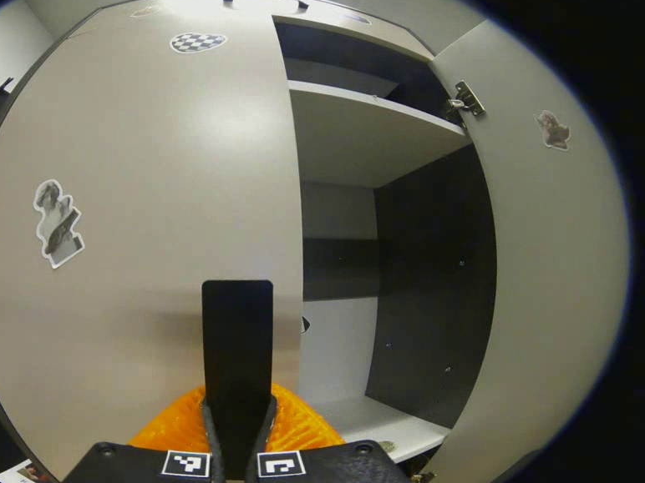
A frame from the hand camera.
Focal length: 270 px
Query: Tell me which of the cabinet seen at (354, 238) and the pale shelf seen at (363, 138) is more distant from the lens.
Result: The farther one is the cabinet.
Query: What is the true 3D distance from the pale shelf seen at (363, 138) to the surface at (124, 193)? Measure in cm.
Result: About 25.7 centimeters, straight-line.
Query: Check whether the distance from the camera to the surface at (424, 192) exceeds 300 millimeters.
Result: Yep
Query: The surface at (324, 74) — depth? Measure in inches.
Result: It's about 12.9 inches away.
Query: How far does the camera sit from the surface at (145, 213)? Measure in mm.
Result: Around 119 millimeters.
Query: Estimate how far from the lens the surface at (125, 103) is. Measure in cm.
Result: That's 12.1 centimeters.
